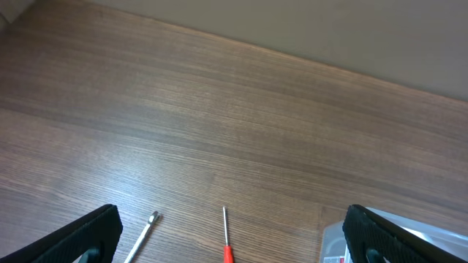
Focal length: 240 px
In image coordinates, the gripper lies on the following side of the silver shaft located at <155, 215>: right.
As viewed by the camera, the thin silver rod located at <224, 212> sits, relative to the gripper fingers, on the left.
